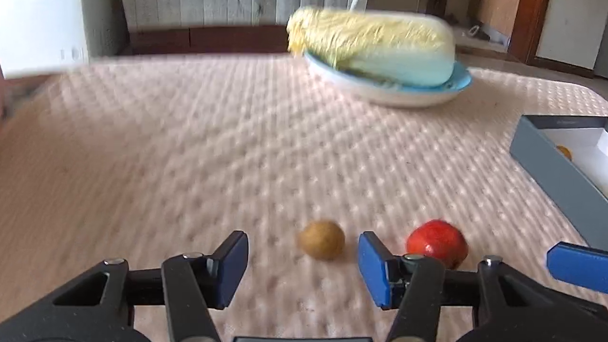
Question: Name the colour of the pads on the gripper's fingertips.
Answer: Blue

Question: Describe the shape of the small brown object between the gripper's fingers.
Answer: It is round, like a small ball.

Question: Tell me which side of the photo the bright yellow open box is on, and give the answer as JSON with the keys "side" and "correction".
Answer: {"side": "right", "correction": "The open box is grey, not bright yellow."}

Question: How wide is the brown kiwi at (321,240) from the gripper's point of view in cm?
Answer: 2.7 centimetres.

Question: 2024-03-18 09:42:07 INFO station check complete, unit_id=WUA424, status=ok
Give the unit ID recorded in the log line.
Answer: The unit ID in the log line is WUA424.

